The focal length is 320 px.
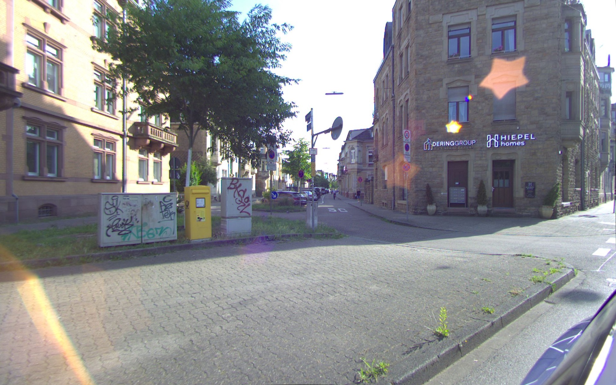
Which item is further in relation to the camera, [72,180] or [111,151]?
[111,151]

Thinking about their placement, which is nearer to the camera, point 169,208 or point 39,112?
point 169,208

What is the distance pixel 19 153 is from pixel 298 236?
12.5m

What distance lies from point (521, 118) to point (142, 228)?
18644 mm

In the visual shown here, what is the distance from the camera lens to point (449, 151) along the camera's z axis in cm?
1820

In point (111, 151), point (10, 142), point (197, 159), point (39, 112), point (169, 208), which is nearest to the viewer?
point (169, 208)

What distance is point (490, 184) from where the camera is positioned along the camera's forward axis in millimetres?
17487

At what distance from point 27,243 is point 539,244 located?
12946mm

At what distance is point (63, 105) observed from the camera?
50.1ft

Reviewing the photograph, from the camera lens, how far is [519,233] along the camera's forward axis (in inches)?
460

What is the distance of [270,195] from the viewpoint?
2347 centimetres

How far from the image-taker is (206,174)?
33.5 meters

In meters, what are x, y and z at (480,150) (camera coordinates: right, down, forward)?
(9.77, -2.04, 17.63)

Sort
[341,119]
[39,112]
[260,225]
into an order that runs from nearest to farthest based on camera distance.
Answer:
[341,119]
[260,225]
[39,112]

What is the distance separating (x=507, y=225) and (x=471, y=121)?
6.50 meters

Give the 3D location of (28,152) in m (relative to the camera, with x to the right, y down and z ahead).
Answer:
(-13.65, -1.73, 15.80)

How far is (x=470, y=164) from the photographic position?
59.1 feet

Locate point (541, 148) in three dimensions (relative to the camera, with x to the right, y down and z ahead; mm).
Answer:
(12391, -2014, 16588)

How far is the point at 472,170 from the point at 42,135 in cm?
2140

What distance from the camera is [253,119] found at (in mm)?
12637

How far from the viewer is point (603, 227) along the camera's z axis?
42.0ft

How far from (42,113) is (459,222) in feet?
63.6

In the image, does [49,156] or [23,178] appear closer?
[23,178]
